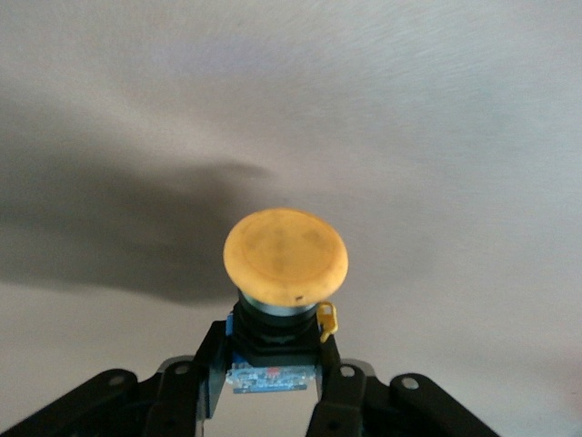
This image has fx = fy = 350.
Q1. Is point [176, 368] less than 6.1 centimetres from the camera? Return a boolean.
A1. False

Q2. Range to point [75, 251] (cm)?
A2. About 15.0 centimetres

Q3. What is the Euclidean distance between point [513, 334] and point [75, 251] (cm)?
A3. About 29.6 centimetres

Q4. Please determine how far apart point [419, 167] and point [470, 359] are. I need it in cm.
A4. About 19.4 centimetres

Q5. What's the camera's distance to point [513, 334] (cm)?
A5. About 26.7 centimetres

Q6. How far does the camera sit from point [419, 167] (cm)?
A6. About 16.2 centimetres

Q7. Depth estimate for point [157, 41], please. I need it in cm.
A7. About 11.2 centimetres

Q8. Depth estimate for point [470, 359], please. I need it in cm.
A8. About 27.6 centimetres

